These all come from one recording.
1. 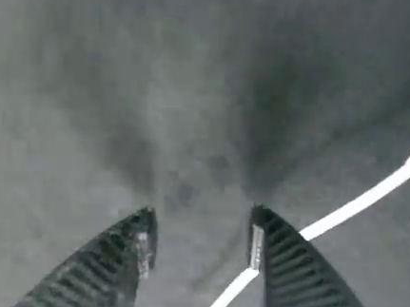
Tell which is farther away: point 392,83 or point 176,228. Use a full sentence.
Looking at point 392,83 and point 176,228, the one further back is point 176,228.
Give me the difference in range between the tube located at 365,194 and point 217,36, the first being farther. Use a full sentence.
The camera's distance to the tube located at 365,194 is greater than its distance to point 217,36 by 2.6 centimeters.
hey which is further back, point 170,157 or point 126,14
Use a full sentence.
Checking point 170,157 against point 126,14, the farther from the camera turns out to be point 170,157.
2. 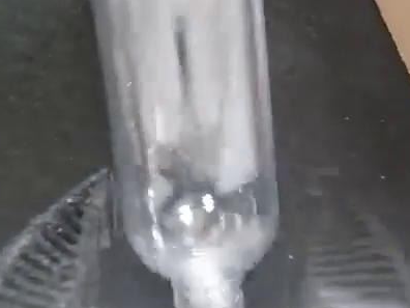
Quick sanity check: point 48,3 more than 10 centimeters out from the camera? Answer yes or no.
yes
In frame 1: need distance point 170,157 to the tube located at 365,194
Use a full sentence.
The real-world distance between point 170,157 and the tube located at 365,194 is approximately 5.9 centimeters.
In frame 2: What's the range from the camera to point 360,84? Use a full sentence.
From the lens, point 360,84 is about 16.1 centimeters away.
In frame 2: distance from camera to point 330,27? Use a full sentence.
Relative to the camera, point 330,27 sits at a depth of 15.6 centimeters.
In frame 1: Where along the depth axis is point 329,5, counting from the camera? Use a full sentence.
The distance between the camera and point 329,5 comes out to 10.2 centimeters.
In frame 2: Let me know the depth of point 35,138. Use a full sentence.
The distance between the camera and point 35,138 comes out to 14.7 centimeters.
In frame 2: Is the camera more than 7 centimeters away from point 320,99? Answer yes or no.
yes
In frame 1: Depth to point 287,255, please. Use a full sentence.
Relative to the camera, point 287,255 sits at a depth of 10.7 centimeters.
